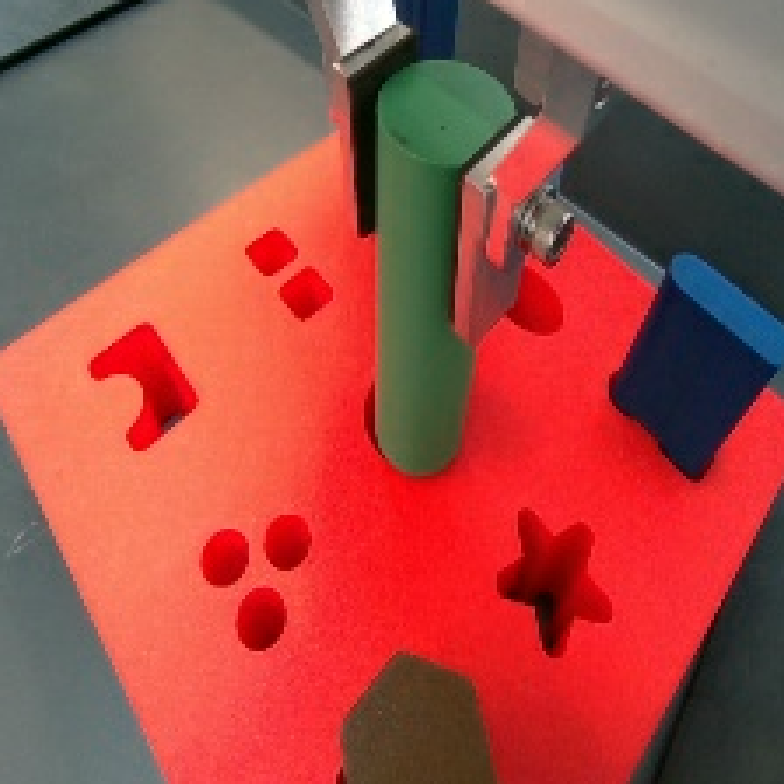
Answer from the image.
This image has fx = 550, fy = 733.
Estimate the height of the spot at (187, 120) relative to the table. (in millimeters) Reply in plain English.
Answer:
Relative to the table, the height of the spot at (187, 120) is 0 mm.
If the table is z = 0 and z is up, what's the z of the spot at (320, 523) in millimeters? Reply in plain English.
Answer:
Measured up from the table, the spot at (320, 523) is at 48 mm.
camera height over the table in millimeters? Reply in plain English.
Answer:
The camera is 220 mm above the table.
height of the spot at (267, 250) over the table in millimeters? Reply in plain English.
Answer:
The spot at (267, 250) is 42 mm above the table.
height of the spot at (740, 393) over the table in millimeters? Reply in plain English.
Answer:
Measured up from the table, the spot at (740, 393) is at 82 mm.
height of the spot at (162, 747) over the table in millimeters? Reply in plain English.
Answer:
Measured up from the table, the spot at (162, 747) is at 49 mm.
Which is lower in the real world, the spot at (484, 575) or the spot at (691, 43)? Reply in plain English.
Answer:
The one that's lower is the spot at (484, 575).
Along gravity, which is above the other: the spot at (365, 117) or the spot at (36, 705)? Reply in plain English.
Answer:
The one that's higher is the spot at (365, 117).
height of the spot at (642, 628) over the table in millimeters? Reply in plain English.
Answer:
The spot at (642, 628) is 46 mm above the table.
